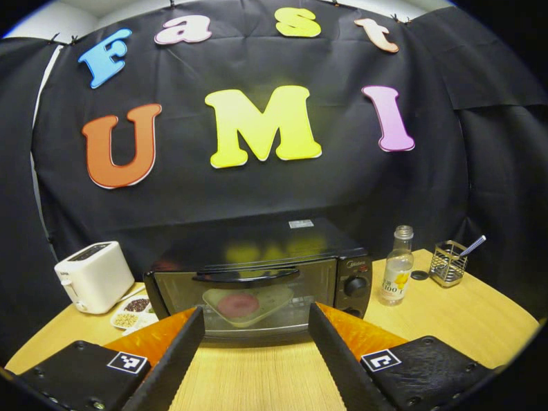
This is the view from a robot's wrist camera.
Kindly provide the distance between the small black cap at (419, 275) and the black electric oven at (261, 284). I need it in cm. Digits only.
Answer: 45.3
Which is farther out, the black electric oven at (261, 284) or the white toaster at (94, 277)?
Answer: white toaster
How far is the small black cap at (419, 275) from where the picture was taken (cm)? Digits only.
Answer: 45.6
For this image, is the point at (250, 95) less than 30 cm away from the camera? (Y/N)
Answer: N
